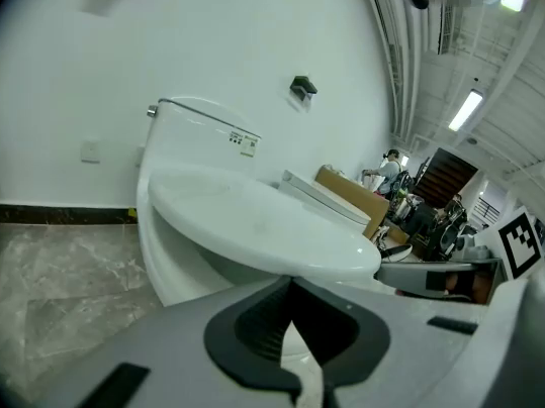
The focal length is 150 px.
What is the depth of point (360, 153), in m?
2.448
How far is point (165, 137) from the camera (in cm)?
32.3
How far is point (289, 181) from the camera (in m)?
1.062
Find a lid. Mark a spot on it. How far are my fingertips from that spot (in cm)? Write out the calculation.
Where the fingertips would meet: at (302, 272), depth ~ 11.0 cm
Lid: at (313, 189), depth ~ 93.7 cm
Forward = object depth - fingertip depth = 93.7 - 11.0 = 82.7 cm
Right of the fingertips ~ 12.9 cm
Down from the fingertips ~ -13.9 cm
Distance = sqrt(forward**2 + right**2 + down**2) = sqrt(82.7**2 + 12.9**2 + (-13.9)**2) = 84.8 cm
